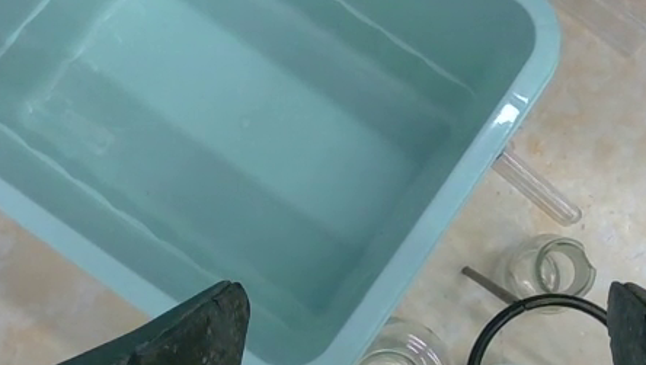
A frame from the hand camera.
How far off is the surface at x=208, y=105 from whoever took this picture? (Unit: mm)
Maybe 429 mm.

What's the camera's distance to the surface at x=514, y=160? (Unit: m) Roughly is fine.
I'd say 0.41 m.

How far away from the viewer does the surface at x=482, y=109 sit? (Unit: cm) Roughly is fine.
It's about 36 cm away.

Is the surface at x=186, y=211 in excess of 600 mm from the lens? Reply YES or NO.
NO

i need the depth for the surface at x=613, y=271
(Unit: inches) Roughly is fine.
Approximately 15 in.

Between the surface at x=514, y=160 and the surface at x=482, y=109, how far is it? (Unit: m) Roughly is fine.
Around 0.07 m.

